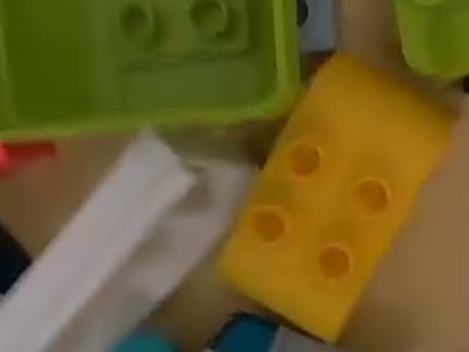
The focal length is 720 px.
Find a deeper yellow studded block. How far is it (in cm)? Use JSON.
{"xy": [361, 142], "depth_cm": 15.3}
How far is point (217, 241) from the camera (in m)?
0.182
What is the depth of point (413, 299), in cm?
17.5
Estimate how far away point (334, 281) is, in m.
0.157
